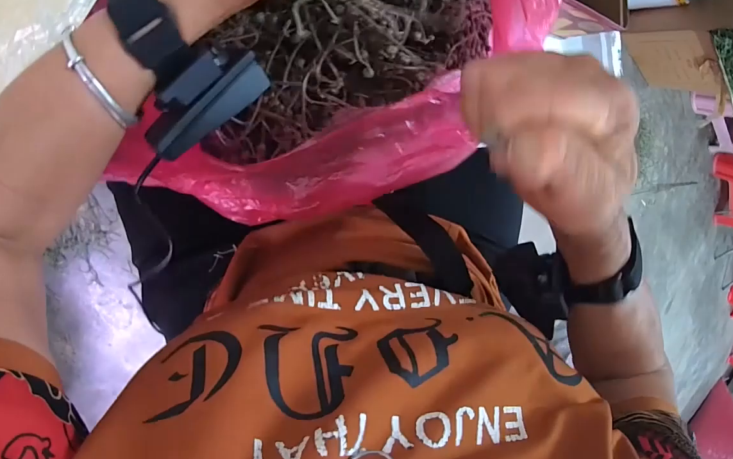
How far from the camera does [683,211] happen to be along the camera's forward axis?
134.6 centimetres

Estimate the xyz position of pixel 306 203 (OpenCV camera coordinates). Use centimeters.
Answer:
(-4.0, -1.7, 26.3)

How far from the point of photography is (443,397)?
0.171 meters

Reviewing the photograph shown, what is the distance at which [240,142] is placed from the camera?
0.285 m

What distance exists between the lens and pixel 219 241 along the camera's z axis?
0.361 metres

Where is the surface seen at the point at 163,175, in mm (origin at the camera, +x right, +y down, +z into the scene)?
(-133, -36, 234)

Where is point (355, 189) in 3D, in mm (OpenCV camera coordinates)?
(-7, -26, 260)

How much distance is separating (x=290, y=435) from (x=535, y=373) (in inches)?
5.06

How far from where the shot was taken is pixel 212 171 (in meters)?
0.236

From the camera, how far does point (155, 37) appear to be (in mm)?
146

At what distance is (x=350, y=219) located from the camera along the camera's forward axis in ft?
1.230

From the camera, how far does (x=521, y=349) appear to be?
7.71 inches

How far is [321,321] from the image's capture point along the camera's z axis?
0.210 meters
